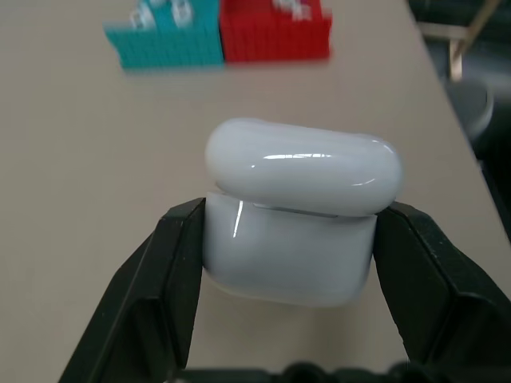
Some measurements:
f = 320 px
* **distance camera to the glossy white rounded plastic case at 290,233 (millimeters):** 86
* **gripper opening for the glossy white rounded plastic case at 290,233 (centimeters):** 4.9
